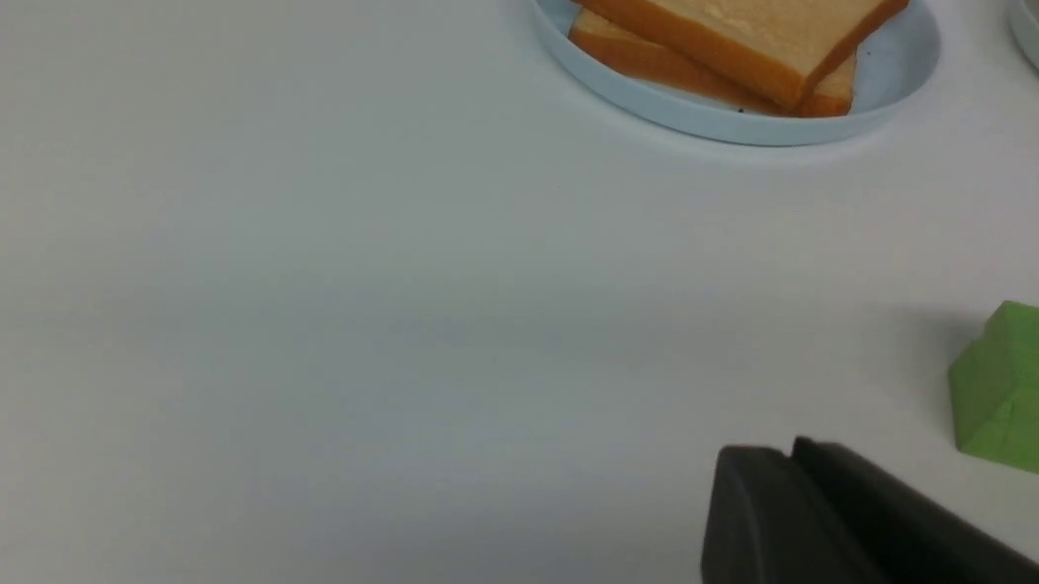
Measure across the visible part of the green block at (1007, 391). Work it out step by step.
Actual size ≈ 4.7 cm
Opposite edges: (1007, 301), (1007, 464)
Size in pixels = 464 - 301 = 163 px
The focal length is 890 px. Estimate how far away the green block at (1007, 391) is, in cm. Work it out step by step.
Distance = focal length * actual size / size in pixels = 890 * 4.7 / 163 = 25.7 cm
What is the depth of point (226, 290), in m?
0.28
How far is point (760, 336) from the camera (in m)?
0.29
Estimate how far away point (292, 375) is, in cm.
26.0
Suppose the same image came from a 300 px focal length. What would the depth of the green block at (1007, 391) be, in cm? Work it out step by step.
Distance = focal length * actual size / size in pixels = 300 * 4.7 / 163 = 8.7 cm
